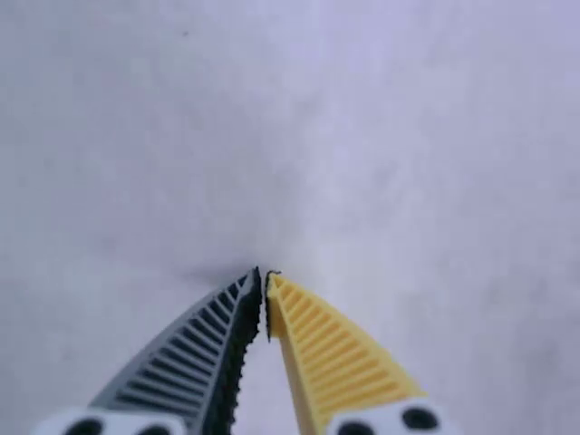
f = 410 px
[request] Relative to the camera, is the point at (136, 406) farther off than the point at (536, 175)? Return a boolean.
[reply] false
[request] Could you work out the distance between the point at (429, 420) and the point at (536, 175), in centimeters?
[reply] 8.6
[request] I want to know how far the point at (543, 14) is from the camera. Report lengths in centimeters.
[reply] 11.6
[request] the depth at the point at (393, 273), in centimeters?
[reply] 13.0
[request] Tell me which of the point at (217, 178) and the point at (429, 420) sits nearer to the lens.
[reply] point at (429, 420)
